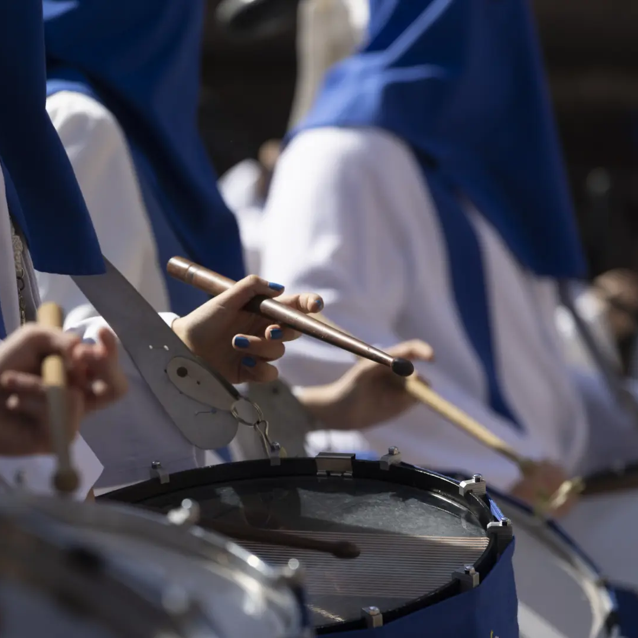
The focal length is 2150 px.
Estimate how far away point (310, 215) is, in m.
2.989
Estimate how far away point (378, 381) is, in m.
2.425
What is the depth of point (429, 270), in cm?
308.1
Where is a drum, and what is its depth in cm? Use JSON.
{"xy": [372, 516], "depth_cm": 185.5}
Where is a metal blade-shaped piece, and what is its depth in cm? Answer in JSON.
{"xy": [165, 361], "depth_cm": 210.9}
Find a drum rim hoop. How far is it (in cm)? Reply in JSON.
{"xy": [309, 468], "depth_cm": 193.5}
